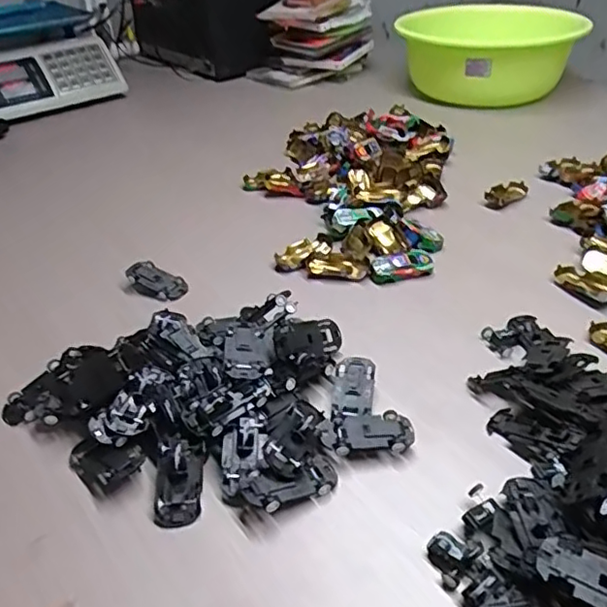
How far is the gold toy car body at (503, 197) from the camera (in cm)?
71.7
